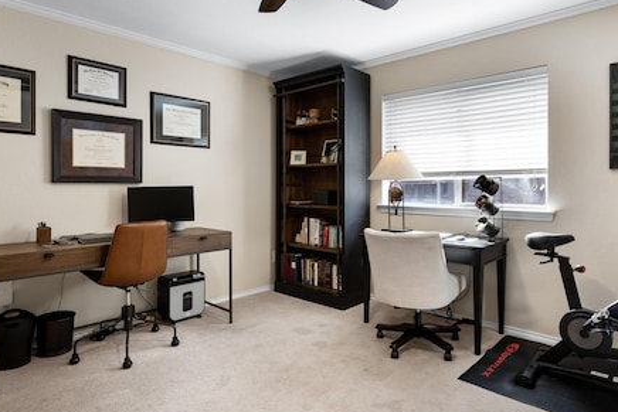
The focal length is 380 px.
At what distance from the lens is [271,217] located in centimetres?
439

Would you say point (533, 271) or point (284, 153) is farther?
point (284, 153)

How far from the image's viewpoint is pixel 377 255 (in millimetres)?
2630

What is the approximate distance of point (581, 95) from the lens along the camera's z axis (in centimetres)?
246

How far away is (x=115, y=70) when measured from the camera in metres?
3.23

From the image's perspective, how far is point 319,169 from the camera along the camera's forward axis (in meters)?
4.28

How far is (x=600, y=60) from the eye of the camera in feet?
7.75

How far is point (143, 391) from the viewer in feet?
7.63

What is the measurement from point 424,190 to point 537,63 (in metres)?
1.40

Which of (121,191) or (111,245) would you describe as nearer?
(111,245)

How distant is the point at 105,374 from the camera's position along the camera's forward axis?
2.54m

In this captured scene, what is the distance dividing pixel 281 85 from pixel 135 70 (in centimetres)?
140

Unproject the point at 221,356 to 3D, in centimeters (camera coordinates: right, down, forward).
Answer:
(-58, 103, 273)

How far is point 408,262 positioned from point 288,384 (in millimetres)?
1046

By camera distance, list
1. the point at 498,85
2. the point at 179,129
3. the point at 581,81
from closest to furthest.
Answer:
the point at 581,81, the point at 498,85, the point at 179,129

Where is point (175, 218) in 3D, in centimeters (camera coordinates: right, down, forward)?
(-111, 10, 337)

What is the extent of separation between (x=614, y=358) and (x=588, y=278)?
0.62m

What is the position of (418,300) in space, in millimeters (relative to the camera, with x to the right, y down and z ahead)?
(750, 635, 2516)

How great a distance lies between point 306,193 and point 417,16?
228 centimetres

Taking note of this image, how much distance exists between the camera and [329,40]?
3.26m

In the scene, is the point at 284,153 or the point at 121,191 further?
the point at 284,153

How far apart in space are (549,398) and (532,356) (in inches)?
20.9

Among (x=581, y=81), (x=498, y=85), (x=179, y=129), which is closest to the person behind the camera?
(x=581, y=81)
